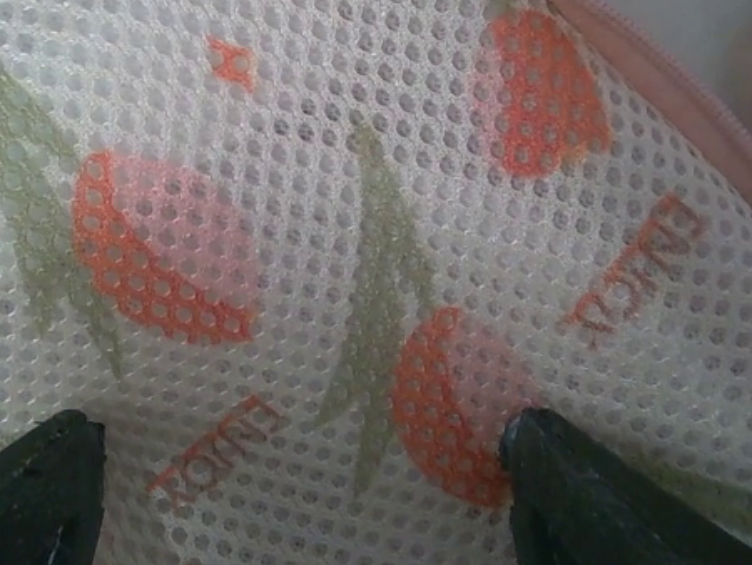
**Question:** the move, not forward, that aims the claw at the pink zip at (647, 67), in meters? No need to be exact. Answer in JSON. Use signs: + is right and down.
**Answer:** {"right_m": 0.05, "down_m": -0.05}

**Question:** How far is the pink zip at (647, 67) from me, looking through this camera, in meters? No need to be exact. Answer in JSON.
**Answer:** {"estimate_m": 0.09}

